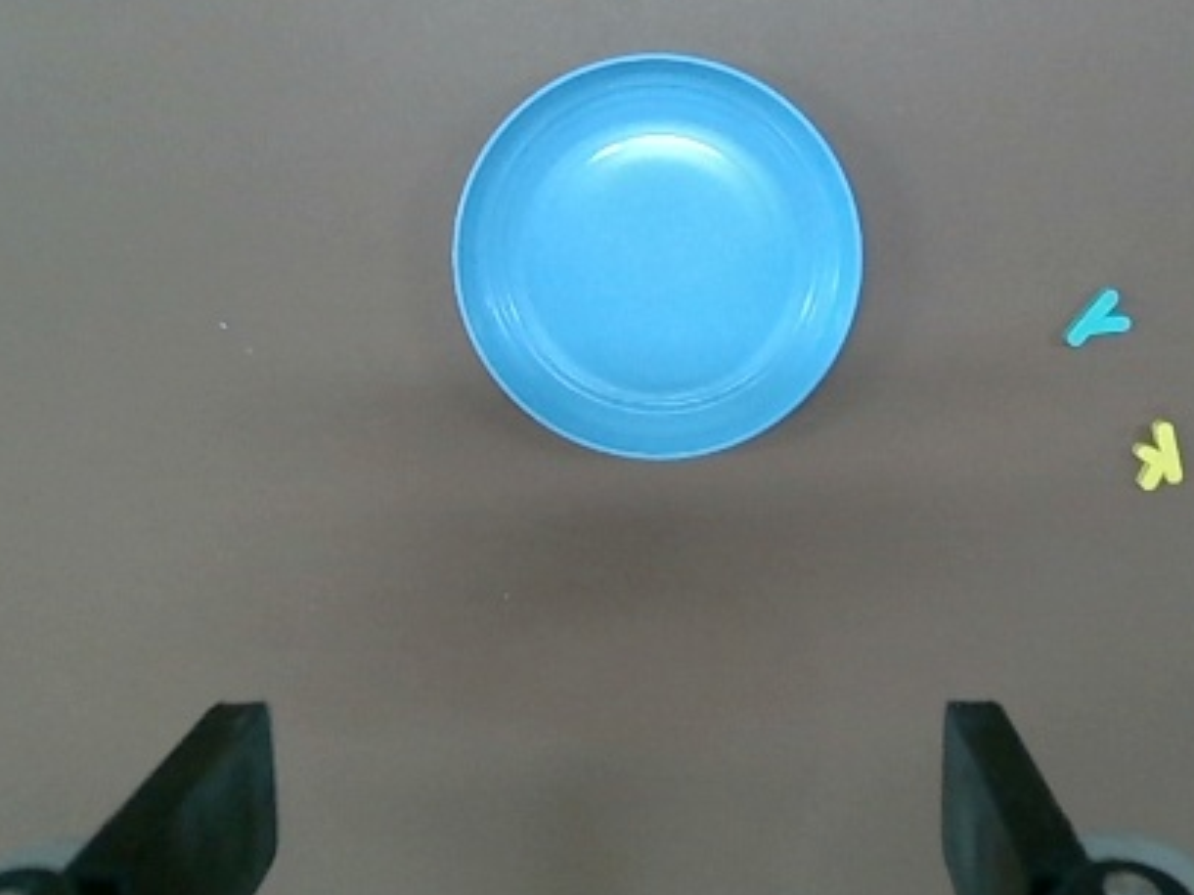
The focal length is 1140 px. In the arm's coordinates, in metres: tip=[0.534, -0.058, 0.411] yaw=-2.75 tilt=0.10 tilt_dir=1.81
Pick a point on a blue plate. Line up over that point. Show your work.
Blue plate: pixel (658, 247)
Spot straight below the gripper: (675, 271)
Error right in the picture ≈ -0.008 m
Error up in the picture ≈ 0.012 m
Picture right, in the arm's axes = (cos(yaw), sin(yaw)) = (cos(-2.75), sin(-2.75)) = (-0.924, -0.382)
Picture up, in the arm's axes = (-sin(yaw), cos(yaw)) = (0.382, -0.924)
Move = error right · picture right + error up · picture up = -0.008 · (-0.924, -0.382) + 0.012 · (0.382, -0.924) = (0.012, -0.008) m
New position = tip + move = (0.534, -0.058) + (0.012, -0.008) = (0.546, -0.066) m
Length of the move = √(0.012² + (-0.008)²) = 0.014 m
Lined up to begin with (within 0.02 m)? 0.014 < 0.02, so yes
